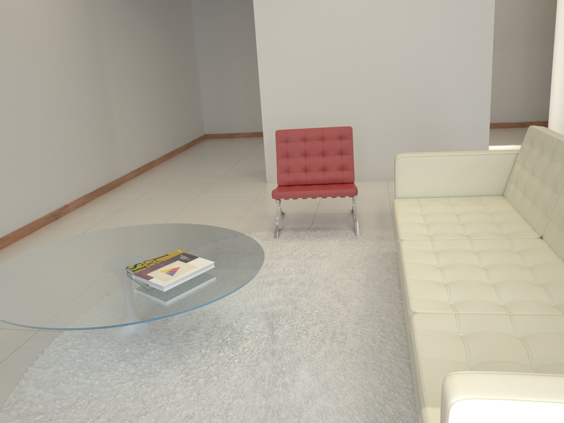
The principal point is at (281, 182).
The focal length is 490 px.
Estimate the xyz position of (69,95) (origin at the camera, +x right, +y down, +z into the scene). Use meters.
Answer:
(-2.28, -0.94, 5.21)

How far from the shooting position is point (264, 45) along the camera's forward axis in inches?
214

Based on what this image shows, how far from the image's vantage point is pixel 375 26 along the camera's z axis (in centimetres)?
517

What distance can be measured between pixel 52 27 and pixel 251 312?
12.5ft

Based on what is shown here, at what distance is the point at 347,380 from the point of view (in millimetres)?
2221

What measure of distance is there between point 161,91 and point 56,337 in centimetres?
533

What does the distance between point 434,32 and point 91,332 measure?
14.1 ft

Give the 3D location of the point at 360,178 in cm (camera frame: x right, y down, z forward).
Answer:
(91, -5, 562)

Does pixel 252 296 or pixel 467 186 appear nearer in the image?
pixel 252 296

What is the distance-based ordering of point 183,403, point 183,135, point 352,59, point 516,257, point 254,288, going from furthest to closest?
point 183,135
point 352,59
point 254,288
point 516,257
point 183,403

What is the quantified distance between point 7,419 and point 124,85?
4.92m

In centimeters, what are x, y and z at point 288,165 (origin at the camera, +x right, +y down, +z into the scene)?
(6, -15, 438)

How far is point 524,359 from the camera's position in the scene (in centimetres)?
162

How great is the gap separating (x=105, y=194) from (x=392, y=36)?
12.3 ft

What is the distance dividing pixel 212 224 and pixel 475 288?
282 cm

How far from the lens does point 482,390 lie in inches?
40.8

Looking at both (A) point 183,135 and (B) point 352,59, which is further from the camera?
(A) point 183,135

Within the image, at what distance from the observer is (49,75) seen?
491 cm

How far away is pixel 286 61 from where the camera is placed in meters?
5.43

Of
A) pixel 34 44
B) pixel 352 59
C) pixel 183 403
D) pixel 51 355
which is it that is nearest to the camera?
pixel 183 403

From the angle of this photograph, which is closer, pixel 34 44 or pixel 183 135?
pixel 34 44

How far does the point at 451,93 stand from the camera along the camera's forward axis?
17.1ft

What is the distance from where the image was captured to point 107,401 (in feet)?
7.18
